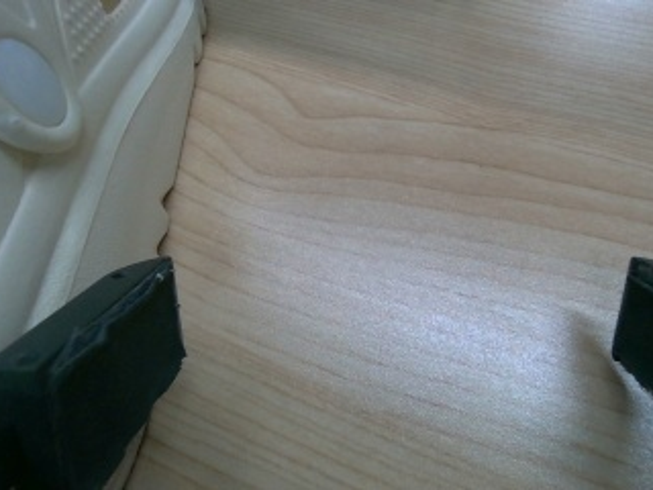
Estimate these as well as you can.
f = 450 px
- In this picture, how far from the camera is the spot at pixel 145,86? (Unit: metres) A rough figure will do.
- 0.13 metres
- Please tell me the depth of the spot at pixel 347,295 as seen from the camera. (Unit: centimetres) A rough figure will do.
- 12 centimetres
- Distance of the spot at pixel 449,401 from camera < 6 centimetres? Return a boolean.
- false
